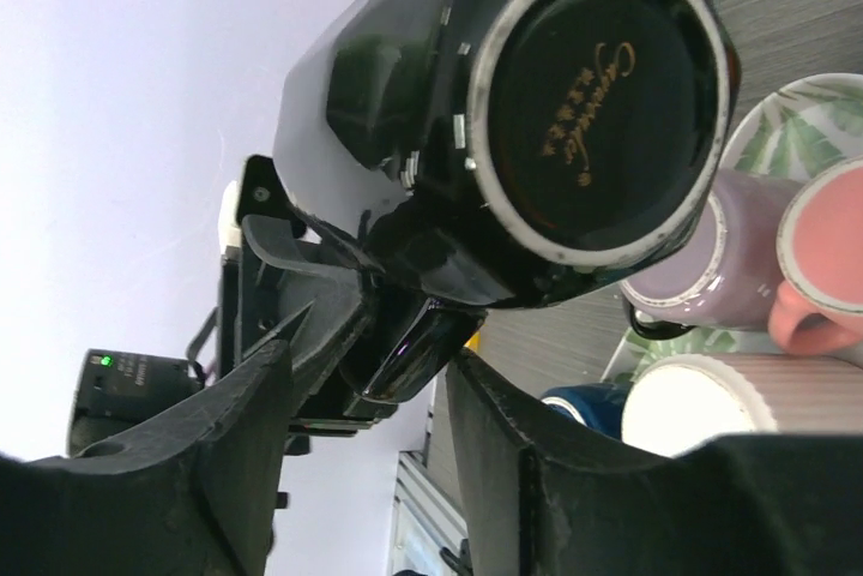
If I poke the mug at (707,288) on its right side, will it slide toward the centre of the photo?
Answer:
yes
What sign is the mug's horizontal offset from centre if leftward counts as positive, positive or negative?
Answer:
negative
